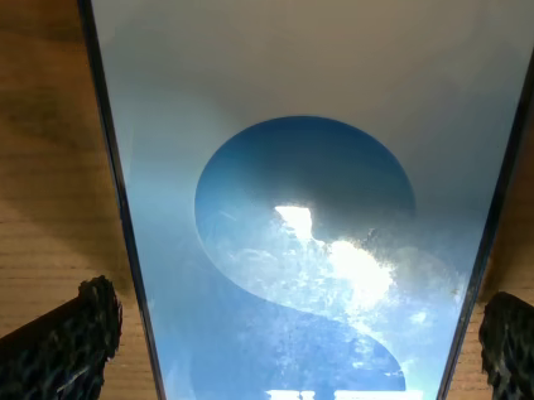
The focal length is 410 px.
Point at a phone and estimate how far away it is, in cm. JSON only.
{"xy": [317, 73], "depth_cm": 6.9}
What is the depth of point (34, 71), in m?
0.079
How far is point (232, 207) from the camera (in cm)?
8.0
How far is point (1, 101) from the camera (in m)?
0.082
